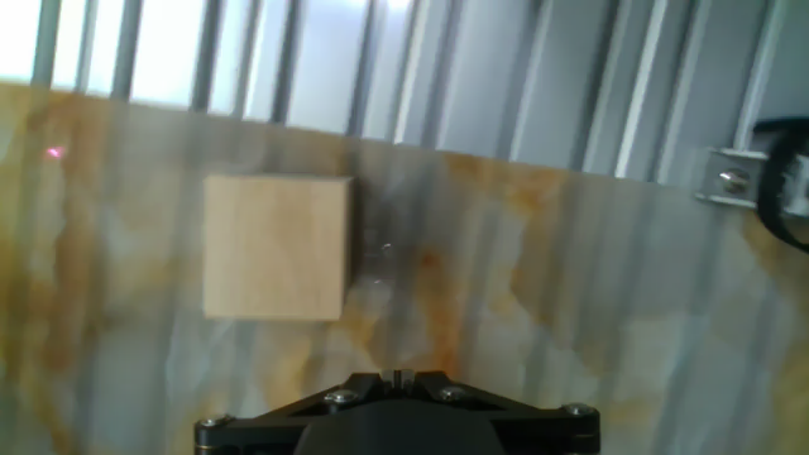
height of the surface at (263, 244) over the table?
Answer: It's 6.7 centimeters up.
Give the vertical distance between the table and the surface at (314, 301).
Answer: Its height is 6.7 centimeters.
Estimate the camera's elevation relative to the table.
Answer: The camera is at 29.4 centimeters.
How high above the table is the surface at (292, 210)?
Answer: Its height is 6.8 centimeters.
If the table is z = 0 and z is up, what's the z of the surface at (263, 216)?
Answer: It's 6.7 centimeters up.
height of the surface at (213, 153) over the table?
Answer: Its height is 0.0 centimeters.
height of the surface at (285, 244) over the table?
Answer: It's 6.7 centimeters up.
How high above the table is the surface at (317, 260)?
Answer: It's 6.7 centimeters up.
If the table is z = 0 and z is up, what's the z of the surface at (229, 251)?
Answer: It's 6.7 centimeters up.
